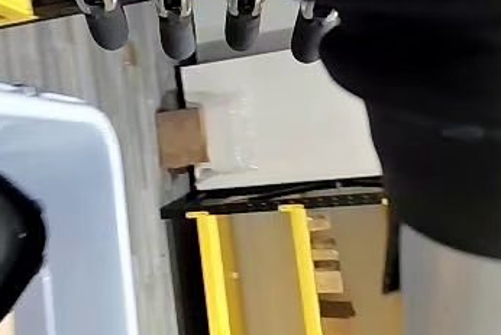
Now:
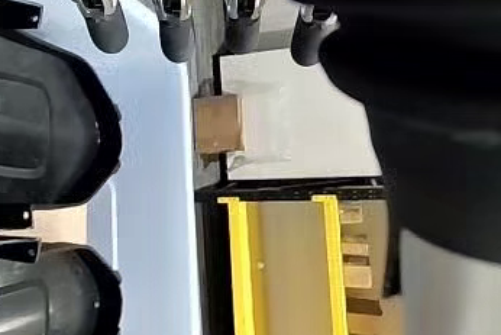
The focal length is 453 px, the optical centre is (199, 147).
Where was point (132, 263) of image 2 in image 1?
out of view
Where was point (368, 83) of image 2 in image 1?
on the gripper
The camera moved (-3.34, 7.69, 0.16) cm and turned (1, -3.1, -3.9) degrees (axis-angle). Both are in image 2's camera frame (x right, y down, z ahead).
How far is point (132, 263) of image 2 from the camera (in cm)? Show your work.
In image 1: out of view, so can't triangulate
Estimated depth ≈ 41.1 cm
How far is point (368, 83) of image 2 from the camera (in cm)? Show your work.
In image 1: it moves with the camera, so can't triangulate
Estimated depth ≈ 6.0 cm
